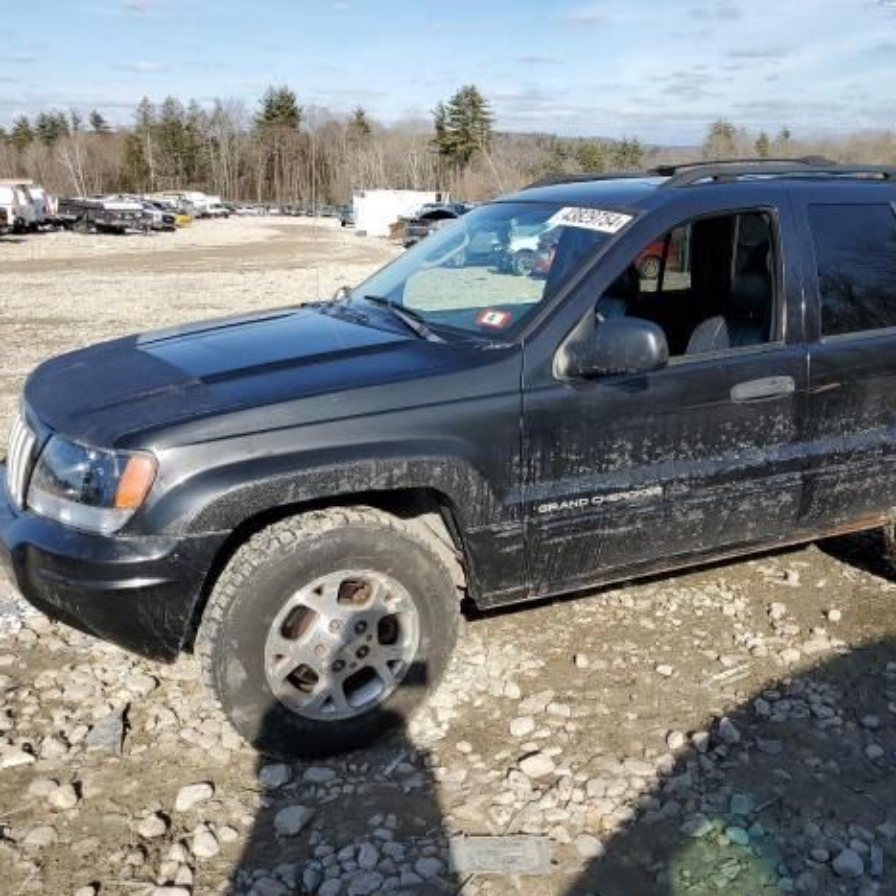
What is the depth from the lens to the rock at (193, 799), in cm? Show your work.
Edges: (173, 805), (212, 786)
True span parallel to the image plane: about 14.2 cm
Span in pixels = sqrt((212 - 173)^2 + (805 - 786)^2) = 43 px
Focal length: about 950 px
Distance = focal length * true span / span in pixels = 950 * 14.2 / 43 = 313.7 cm
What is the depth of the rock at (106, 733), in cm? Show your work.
Edges: (119, 705), (119, 754)
True span parallel to the image plane: about 17.6 cm
Span in pixels = 754 - 705 = 49 px
Distance = focal length * true span / span in pixels = 950 * 17.6 / 49 = 341.2 cm
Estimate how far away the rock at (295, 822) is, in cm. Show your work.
Edges: (273, 818), (311, 818)
True span parallel to the image plane: about 12.0 cm
Span in pixels = 311 - 273 = 38 px
Distance = focal length * true span / span in pixels = 950 * 12.0 / 38 = 300.0 cm
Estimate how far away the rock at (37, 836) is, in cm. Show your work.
Edges: (21, 842), (56, 832)
True span parallel to the image plane: about 11.1 cm
Span in pixels = sqrt((56 - 21)^2 + (842 - 832)^2) = 36 px
Distance = focal length * true span / span in pixels = 950 * 11.1 / 36 = 292.9 cm
